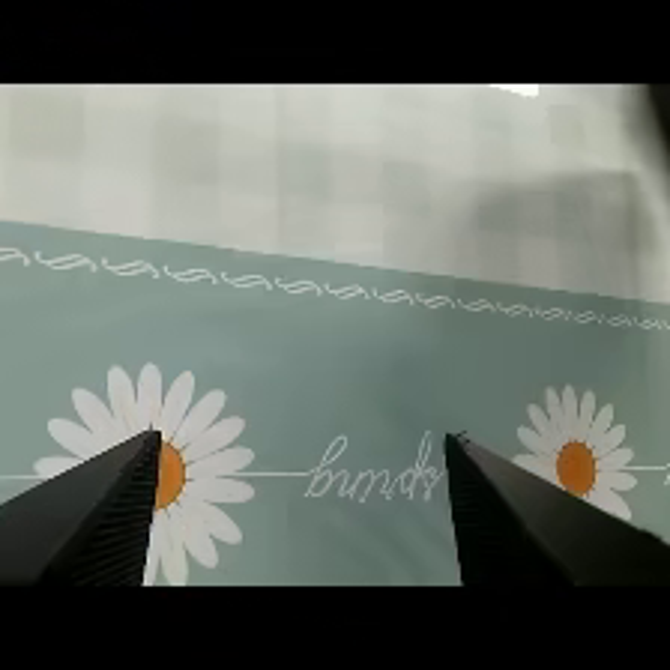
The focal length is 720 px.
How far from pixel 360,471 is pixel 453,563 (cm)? Best guess: 9.0 centimetres.
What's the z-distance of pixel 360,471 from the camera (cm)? It's 44.3 centimetres away.
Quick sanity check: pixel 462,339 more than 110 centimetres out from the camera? no
